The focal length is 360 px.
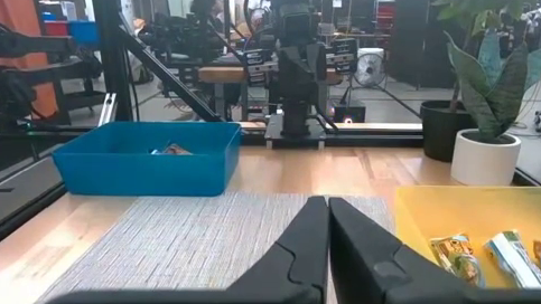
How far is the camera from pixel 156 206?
516 millimetres

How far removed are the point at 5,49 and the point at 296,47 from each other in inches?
23.69

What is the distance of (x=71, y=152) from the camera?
581mm

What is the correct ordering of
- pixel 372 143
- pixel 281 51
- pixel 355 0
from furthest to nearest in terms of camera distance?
pixel 355 0 > pixel 372 143 > pixel 281 51

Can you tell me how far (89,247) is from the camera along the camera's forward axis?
1.384 feet

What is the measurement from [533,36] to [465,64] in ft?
0.44

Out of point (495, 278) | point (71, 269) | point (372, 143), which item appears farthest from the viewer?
point (372, 143)

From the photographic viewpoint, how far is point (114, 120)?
2.512 ft

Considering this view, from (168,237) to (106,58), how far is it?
1.547 feet

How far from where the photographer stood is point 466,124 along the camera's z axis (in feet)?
2.03

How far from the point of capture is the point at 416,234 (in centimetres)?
35.2

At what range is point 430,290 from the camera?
54mm

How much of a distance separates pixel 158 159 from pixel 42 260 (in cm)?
18.1

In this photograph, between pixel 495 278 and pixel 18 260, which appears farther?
pixel 18 260

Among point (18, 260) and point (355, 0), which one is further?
point (355, 0)

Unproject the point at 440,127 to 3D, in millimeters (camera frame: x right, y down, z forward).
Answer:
(313, -44, 645)

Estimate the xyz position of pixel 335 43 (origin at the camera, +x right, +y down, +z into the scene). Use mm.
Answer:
(107, -178, 589)

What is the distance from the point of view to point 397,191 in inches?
15.76

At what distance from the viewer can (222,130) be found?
2.250ft

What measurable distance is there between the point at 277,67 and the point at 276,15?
0.09 meters

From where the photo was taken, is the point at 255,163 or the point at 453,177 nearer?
the point at 453,177

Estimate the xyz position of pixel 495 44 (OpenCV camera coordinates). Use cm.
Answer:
(35.0, -16.8, 53.9)

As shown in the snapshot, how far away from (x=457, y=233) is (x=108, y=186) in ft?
1.57
